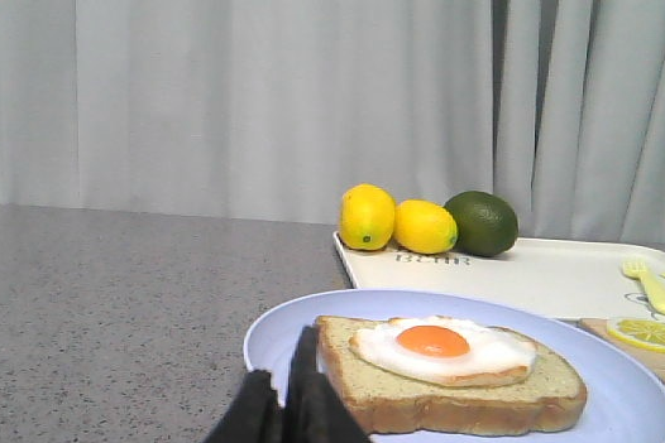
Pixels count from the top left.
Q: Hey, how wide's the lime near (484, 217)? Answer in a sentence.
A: I'd say 2.3 in.
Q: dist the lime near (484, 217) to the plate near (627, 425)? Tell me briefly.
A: ~14.1 in
